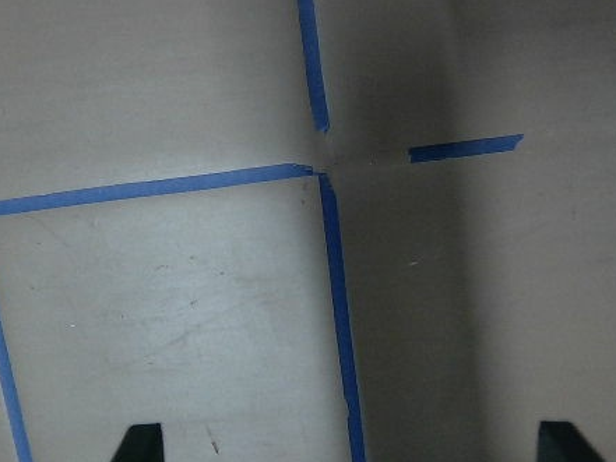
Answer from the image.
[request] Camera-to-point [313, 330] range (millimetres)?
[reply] 457mm
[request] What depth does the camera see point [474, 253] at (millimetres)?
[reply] 443mm
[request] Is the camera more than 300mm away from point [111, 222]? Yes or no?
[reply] Yes
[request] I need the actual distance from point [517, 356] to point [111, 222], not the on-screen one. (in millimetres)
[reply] 297mm
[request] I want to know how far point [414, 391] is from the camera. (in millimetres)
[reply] 469mm
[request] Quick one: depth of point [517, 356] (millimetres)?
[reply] 463mm
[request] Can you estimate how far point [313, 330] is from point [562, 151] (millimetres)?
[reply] 206mm
